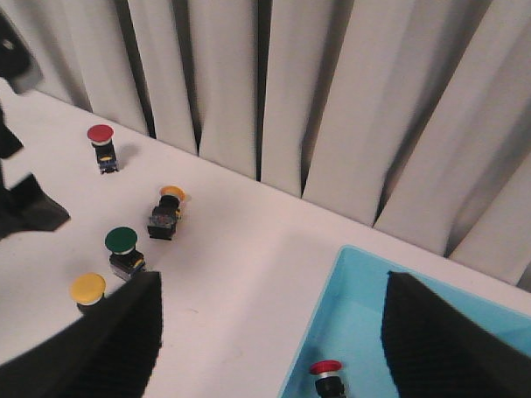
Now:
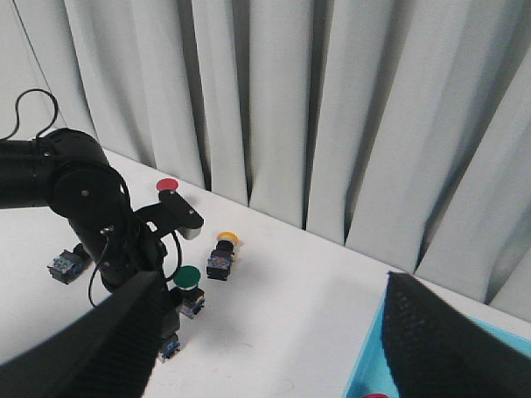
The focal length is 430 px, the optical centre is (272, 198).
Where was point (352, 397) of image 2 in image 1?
[303, 363]
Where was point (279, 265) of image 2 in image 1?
[230, 221]
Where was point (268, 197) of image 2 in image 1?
[218, 146]
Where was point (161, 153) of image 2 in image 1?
[95, 96]
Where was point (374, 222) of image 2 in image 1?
[332, 174]
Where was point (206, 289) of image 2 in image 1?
[148, 250]
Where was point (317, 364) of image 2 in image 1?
[268, 327]
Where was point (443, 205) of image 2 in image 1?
[405, 156]
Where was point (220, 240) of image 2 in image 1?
[163, 196]
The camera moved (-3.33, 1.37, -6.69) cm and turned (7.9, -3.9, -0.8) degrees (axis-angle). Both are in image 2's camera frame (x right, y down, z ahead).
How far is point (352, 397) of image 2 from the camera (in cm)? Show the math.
In image 1: (303, 363)
Lens distortion: small
With the camera's turn undone = (303, 363) rotated by (-7.9, 3.9, 0.8) degrees = (333, 438)
Parallax in y = 438 − 397 = 41 px
Pixels from centre = 438 − 198 = 240 px
Depth = (focal length × move down − pixels from centre × move ahead) / parallax = (430 × 1.37 − 240 × (-6.69)) / 41 = (589.1 − (-1605.6)) / 41 = 2194.7 / 41 = 53.5 cm
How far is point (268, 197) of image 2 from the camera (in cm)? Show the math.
In image 1: (218, 146)
Lens distortion: small
With the camera's turn undone = (218, 146) rotated by (-7.9, 3.9, 0.8) degrees = (248, 205)
Parallax in x = 248 − 268 = -20 px
Pixels from centre = 248 − 272 = -24 px
Depth = (focal length × move right − pixels from centre × move ahead) / parallax = (430 × (-3.33) − (-24) × (-6.69)) / (-20) = (-1431.9 − 160.56) / (-20) = -1592.46 / (-20) = 79.6 cm
